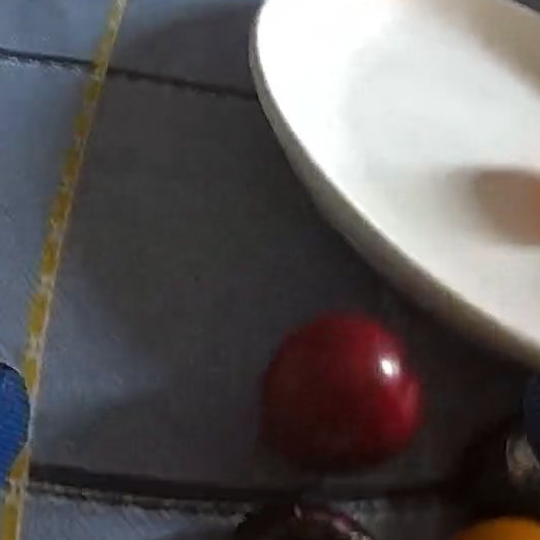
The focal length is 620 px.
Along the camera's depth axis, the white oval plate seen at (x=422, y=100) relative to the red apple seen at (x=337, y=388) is farther.
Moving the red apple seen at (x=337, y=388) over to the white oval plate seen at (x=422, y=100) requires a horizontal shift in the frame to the right.
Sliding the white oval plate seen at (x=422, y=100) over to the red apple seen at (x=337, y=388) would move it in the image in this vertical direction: down.
